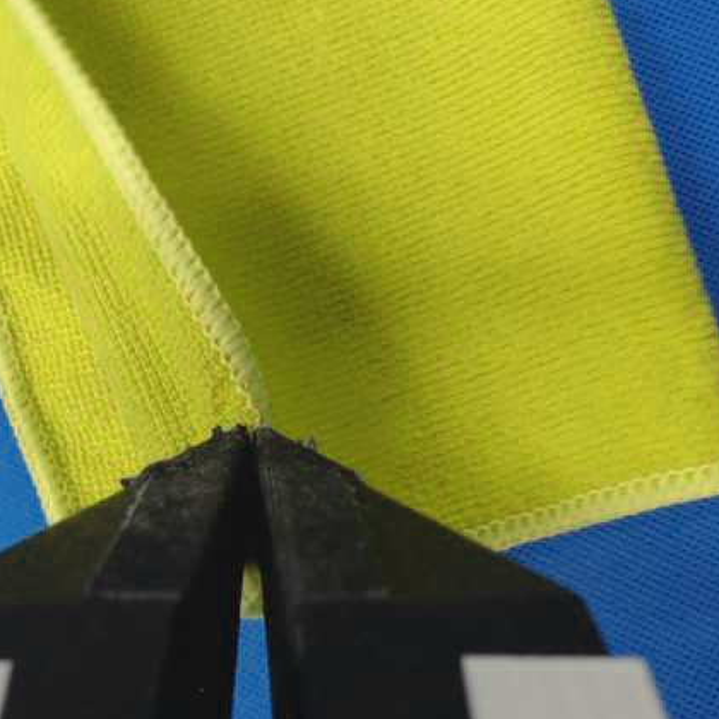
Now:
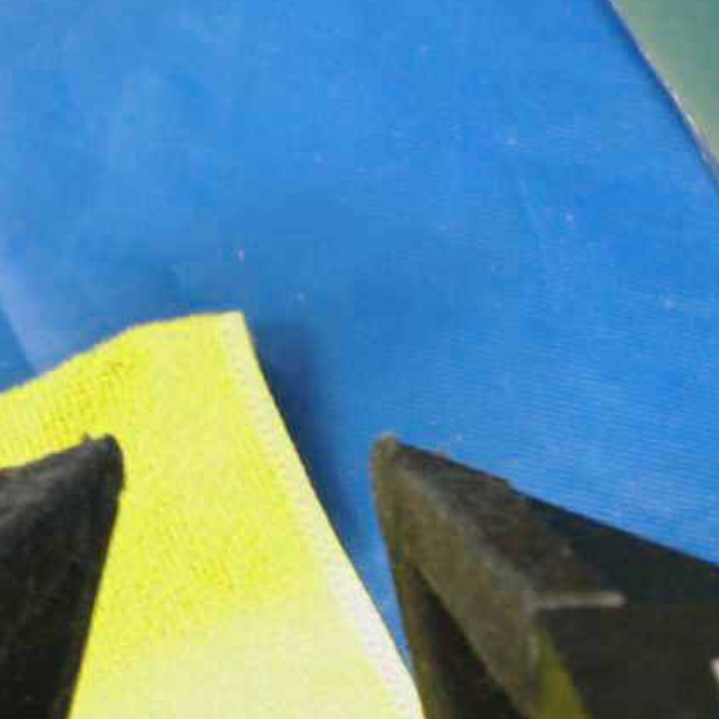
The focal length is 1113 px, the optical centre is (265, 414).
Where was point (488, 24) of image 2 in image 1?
out of view
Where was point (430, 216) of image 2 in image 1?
out of view
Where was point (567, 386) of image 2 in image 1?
out of view
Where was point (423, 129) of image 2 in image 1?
out of view
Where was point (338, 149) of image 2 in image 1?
out of view
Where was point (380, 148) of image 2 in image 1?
out of view
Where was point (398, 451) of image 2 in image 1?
on the gripper
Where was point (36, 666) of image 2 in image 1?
on the gripper
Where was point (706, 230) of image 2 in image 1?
out of view
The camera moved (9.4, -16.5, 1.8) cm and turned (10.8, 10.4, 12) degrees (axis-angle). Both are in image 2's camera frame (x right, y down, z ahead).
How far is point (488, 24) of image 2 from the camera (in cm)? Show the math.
Match in image 1: out of view, so can't triangulate
Depth by eye ≈ 29.4 cm
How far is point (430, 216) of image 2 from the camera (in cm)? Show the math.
Match in image 1: out of view, so can't triangulate
Depth by eye ≈ 27.8 cm
